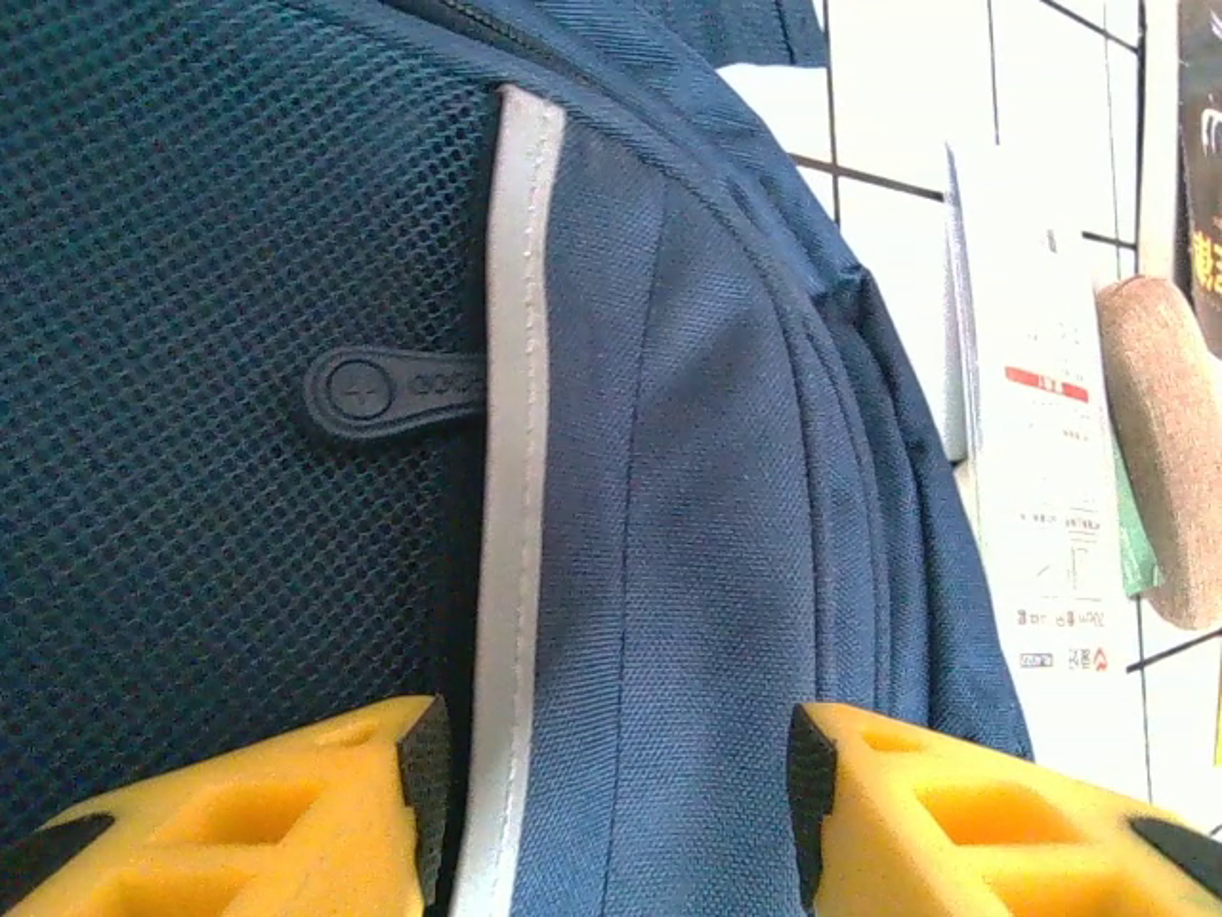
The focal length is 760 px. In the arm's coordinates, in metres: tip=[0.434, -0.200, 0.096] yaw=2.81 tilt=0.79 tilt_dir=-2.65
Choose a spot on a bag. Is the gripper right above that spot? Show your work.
Bag: pixel (287, 211)
Going straight down, the gripper lands at: (576, 720)
Gap right in the image ≈ -0.037 m
Gap up in the image ≈ 0.067 m
Image right, in the arm's axes = (cos(yaw), sin(yaw)) = (cos(2.81), sin(2.81)) = (-0.946, 0.326)
Image up, in the arm's axes = (-sin(yaw), cos(yaw)) = (-0.326, -0.946)
Move = gap right × image right + gap up × image up = -0.037 × (-0.946, 0.326) + 0.067 × (-0.326, -0.946) = (0.013, -0.075) m
New position = tip + move = (0.434, -0.200) + (0.013, -0.075) = (0.447, -0.275) m
Length of the move = √(0.013² + (-0.075)²) = 0.076 m
Lined up (within 0.02 m)? 0.076 ≥ 0.02, so no
